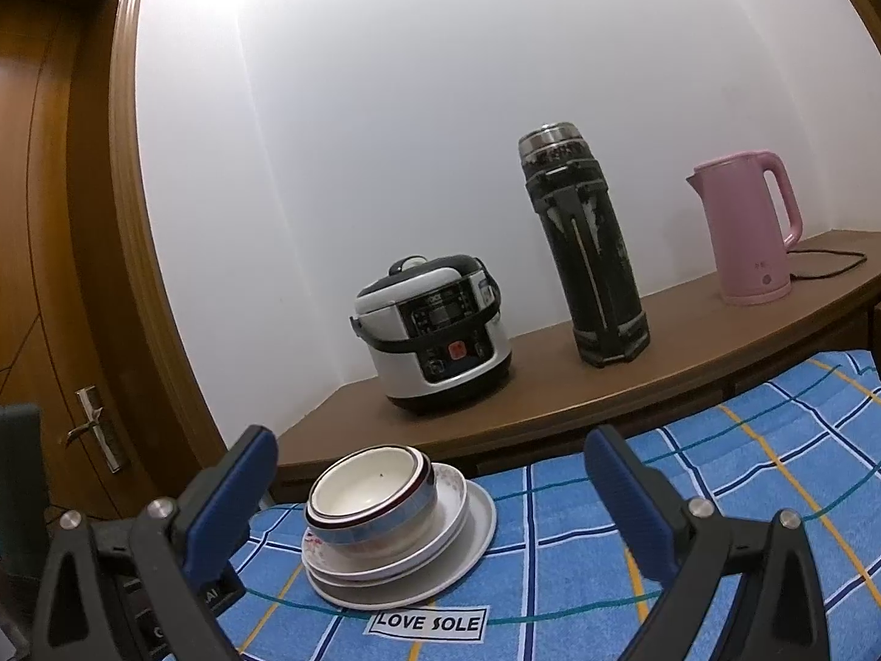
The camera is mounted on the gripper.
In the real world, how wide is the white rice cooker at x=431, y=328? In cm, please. 20.3 centimeters
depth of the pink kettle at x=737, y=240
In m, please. 0.410 meters
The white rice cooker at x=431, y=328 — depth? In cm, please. 49.0 centimeters
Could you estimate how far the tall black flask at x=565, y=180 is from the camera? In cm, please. 42.3 centimeters
